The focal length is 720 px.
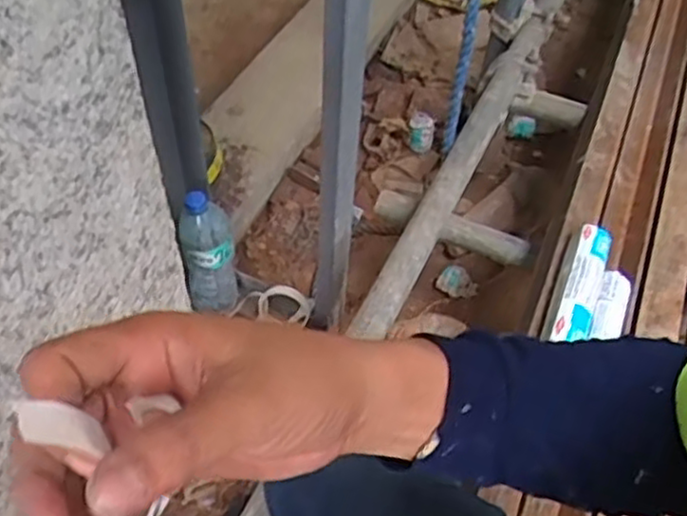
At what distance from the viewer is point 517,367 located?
361 mm

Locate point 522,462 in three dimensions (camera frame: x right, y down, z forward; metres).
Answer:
(0.091, 0.104, 0.365)

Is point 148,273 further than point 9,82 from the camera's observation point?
Yes

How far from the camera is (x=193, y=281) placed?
1.14 m

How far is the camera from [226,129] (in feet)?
4.95

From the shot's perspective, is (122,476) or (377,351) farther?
(377,351)

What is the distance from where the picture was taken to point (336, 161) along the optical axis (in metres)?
0.91

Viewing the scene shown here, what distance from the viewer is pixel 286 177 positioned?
1.53 metres

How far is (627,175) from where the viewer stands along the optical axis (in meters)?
1.14

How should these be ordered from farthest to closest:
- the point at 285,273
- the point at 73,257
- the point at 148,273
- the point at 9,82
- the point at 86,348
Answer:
the point at 285,273, the point at 148,273, the point at 73,257, the point at 9,82, the point at 86,348

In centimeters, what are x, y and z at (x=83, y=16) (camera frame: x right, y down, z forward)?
(-22.5, -20.8, 62.1)

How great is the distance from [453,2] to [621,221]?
1094 mm

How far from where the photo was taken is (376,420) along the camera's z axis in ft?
1.01

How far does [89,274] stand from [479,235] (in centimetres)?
62.2

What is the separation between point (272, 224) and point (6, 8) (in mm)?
947

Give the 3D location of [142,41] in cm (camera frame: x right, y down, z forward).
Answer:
(-24.7, -26.7, 88.6)

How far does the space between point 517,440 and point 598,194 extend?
2.685ft

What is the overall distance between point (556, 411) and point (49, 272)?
54.7 cm

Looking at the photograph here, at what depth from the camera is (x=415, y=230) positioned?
1.02 m

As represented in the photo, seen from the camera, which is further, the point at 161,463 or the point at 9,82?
the point at 9,82

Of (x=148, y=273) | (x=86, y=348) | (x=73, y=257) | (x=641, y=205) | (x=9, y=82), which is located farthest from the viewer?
(x=641, y=205)

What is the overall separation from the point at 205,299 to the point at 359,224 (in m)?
0.43

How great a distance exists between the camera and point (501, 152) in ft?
5.41
